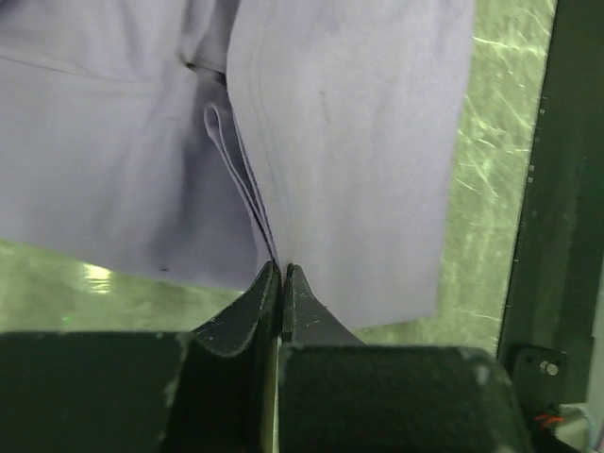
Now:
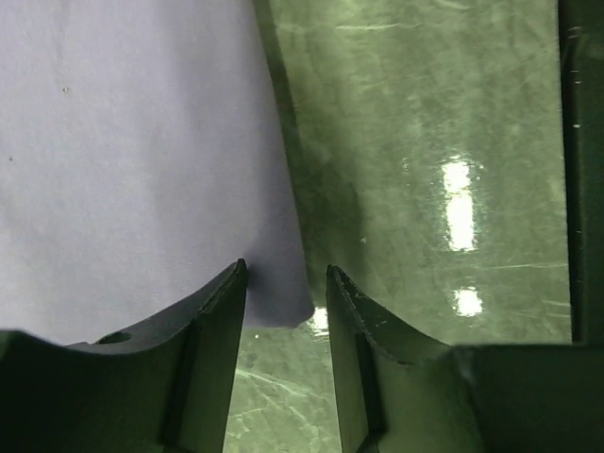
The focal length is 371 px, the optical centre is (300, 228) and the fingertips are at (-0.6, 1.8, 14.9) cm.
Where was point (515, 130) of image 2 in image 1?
[499, 254]
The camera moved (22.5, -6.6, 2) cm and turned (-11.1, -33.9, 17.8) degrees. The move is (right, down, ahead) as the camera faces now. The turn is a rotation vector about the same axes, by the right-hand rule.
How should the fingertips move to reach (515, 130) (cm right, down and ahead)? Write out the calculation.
Match in image 1: (499, 254)
Lens distortion: small
With the camera's turn undone = (499, 254) rotated by (11.1, 33.9, -17.8) degrees = (996, -7)
Parallax in x = 996 − 515 = 481 px
Pixels from centre = 996 − 300 = 696 px
Depth = (focal length × move right − pixels from centre × move ahead) ÷ parallax = (371 × 22.5 − 696 × 2) ÷ 481 = (8347.5 − 1392) ÷ 481 = 6955.5 ÷ 481 = 14.5 cm
Right of the camera = (x − centre x) × depth ÷ focal length = (515 − 300) × 14.5 ÷ 371 = 8.4 cm
Down from the camera = (y − centre y) × depth ÷ focal length = (130 − 228) × 14.5 ÷ 371 = -3.8 cm
From the fingertips = (right, down, depth) − fingertips = (8.4, -3.8, 14.5) − (-0.6, 1.8, 14.9) = (9.0, -5.6, -0.4) cm
If I closed now, would that point be between the fingertips? no
